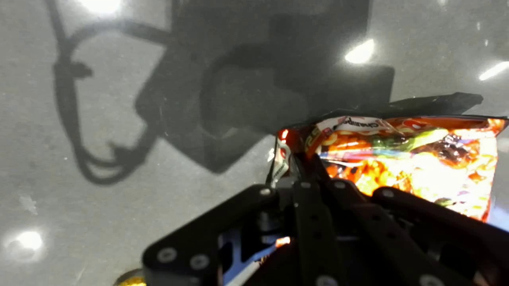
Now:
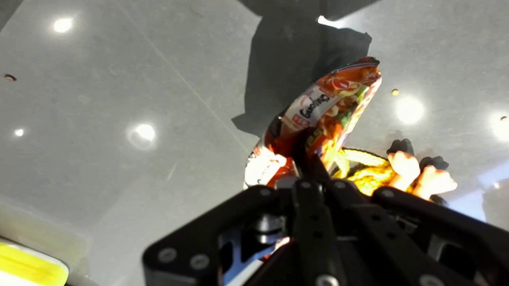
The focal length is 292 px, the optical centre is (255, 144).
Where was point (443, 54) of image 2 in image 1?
hidden
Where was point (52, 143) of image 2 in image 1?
out of view
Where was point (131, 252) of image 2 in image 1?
out of view
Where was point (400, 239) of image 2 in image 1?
on the gripper
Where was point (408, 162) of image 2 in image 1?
out of view
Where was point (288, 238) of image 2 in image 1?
moved
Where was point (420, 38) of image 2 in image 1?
[198, 205]
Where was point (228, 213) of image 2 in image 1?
on the gripper
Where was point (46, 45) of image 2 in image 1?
out of view
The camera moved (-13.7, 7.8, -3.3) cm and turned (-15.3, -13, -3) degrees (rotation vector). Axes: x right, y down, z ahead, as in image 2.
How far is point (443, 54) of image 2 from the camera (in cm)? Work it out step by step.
Match in image 1: hidden, so can't triangulate
Estimated depth ≈ 26.1 cm
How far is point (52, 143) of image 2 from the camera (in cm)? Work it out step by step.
Match in image 1: out of view, so can't triangulate
Estimated depth ≈ 39.2 cm
